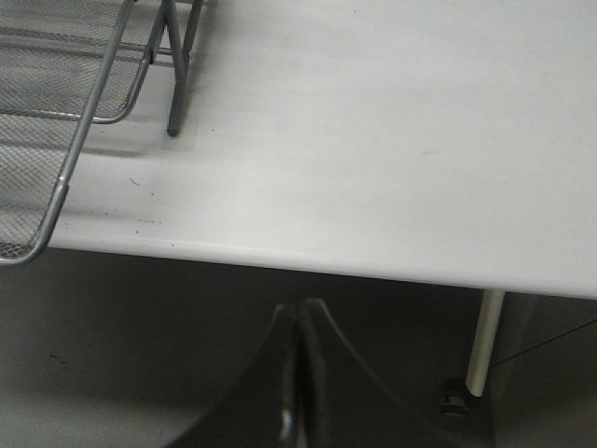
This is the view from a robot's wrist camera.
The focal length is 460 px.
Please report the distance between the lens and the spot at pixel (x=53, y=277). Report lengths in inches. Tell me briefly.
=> The spot at pixel (x=53, y=277) has a depth from the camera of 43.7 in.
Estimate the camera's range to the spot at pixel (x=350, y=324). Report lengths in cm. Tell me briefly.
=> In this image, the depth of the spot at pixel (x=350, y=324) is roughly 108.6 cm.
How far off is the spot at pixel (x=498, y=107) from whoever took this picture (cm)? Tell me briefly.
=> From the viewpoint of this photo, the spot at pixel (x=498, y=107) is 47.7 cm away.
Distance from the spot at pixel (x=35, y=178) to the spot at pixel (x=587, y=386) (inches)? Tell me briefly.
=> Straight-line distance, the spot at pixel (x=587, y=386) to the spot at pixel (x=35, y=178): 28.5 in.
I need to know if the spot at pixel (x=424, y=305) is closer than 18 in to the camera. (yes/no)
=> No
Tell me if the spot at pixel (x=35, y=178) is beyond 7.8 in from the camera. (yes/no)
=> Yes
